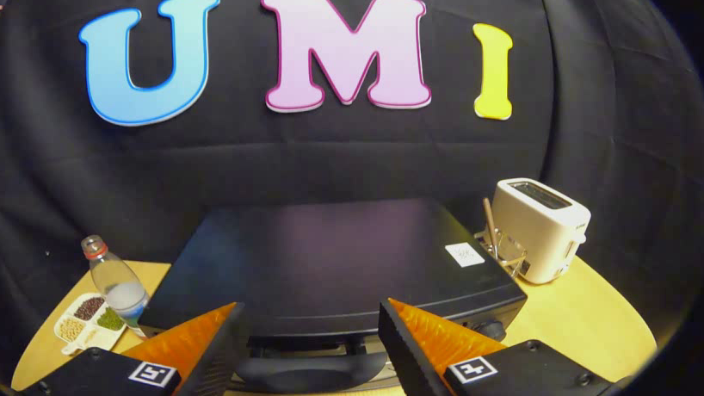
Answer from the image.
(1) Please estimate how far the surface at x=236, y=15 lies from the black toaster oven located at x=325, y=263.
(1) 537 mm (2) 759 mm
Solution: (1)
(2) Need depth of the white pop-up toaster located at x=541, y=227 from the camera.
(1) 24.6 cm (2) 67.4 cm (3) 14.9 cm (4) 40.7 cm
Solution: (4)
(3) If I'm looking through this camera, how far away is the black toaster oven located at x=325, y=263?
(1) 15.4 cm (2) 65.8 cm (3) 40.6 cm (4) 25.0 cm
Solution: (4)
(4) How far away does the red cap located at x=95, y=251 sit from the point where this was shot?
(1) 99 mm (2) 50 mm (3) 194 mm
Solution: (3)
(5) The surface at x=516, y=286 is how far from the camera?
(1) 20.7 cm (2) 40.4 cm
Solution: (1)
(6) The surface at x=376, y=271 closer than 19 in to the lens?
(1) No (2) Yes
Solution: (2)
